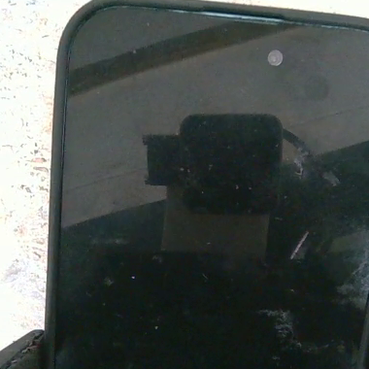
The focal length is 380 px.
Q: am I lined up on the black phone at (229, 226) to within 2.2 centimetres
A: no
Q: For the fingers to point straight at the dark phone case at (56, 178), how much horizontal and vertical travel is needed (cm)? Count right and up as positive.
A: -3.3, 4.2
